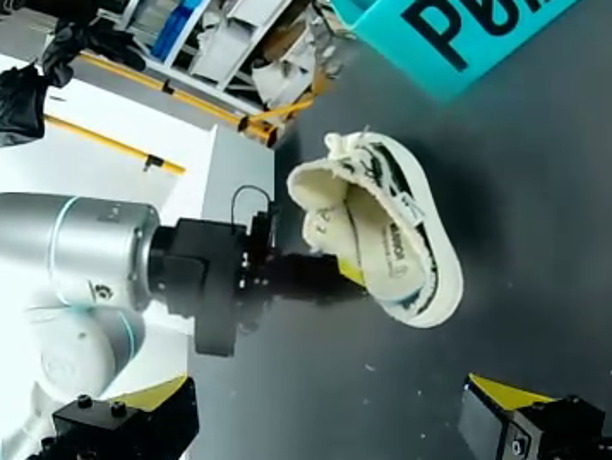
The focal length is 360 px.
Next, the distance between the spot at (503, 174) and the spot at (355, 375).
Options: 1191 mm | 559 mm | 263 mm
=> 263 mm
Estimate depth: the spot at (60, 352).
Options: 85 mm | 259 mm | 48 mm | 148 mm
=> 259 mm
I want to know how far the spot at (71, 127) is from the spot at (91, 321).
Options: 671 mm | 1469 mm
=> 1469 mm
Calculate the distance from the spot at (367, 81) to the spot at (110, 157).
Options: 1802 mm | 3017 mm | 1076 mm | 5051 mm
=> 1802 mm
does the spot at (71, 127) sit closer to the lens than the spot at (355, 375) does
Options: No | Yes
=> No
